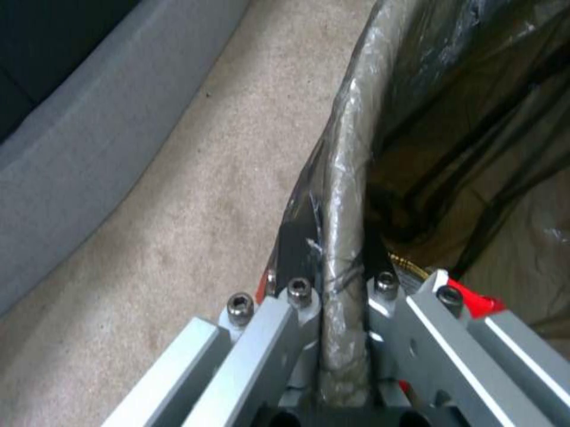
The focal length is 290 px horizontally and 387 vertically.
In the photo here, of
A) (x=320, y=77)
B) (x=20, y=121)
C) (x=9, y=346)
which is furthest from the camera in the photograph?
(x=320, y=77)

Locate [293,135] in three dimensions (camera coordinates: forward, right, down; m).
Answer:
(0.567, 0.017, -0.116)

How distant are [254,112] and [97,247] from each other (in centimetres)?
35.2

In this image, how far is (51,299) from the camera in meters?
0.486

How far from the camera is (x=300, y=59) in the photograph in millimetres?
650

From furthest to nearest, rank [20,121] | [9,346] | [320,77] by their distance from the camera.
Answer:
[320,77] > [9,346] > [20,121]

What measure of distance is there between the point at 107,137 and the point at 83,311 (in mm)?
222

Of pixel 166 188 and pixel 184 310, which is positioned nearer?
pixel 184 310

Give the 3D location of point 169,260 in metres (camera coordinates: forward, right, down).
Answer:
(0.496, -0.198, 0.059)

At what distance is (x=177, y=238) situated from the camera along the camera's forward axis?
510 millimetres

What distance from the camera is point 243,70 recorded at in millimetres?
654

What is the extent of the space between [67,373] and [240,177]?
0.362 m

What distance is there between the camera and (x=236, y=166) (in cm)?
55.5

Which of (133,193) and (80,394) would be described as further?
(133,193)

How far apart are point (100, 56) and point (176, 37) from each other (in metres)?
0.143

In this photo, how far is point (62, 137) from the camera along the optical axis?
1.372ft

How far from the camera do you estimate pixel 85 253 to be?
1.688ft

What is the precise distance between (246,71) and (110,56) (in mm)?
282

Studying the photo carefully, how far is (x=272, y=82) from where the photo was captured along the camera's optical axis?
630 mm

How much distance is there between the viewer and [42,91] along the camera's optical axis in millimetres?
398

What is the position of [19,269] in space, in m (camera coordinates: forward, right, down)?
(0.453, -0.423, 0.066)

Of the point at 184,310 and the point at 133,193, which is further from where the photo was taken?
the point at 133,193

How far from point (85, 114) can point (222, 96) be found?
26.9 cm
